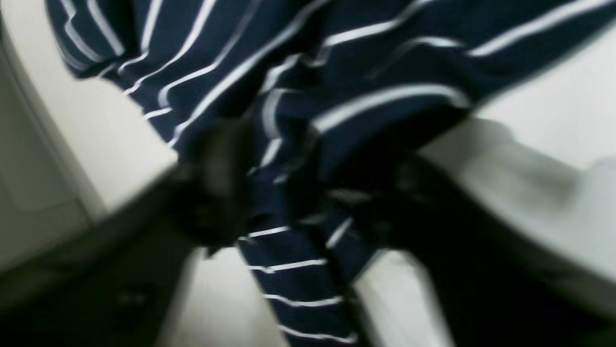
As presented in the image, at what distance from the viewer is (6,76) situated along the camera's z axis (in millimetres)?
683

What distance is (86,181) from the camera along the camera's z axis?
58.2cm

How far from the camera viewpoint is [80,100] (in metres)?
0.447

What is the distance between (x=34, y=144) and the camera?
2.205ft

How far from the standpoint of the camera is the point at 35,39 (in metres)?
0.483

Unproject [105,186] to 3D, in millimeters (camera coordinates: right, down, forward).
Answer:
(-360, 24, 518)

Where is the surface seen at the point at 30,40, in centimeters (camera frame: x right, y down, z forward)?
(-48.9, -23.4, 49.9)

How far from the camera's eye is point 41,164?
66.6cm

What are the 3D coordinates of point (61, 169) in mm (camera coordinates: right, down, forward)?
(-579, -10, 680)

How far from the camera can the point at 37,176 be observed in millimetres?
655

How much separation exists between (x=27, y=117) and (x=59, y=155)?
134mm

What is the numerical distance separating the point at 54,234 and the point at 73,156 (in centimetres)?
19.8

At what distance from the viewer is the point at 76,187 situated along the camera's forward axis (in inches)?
25.77

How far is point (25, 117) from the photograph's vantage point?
678mm
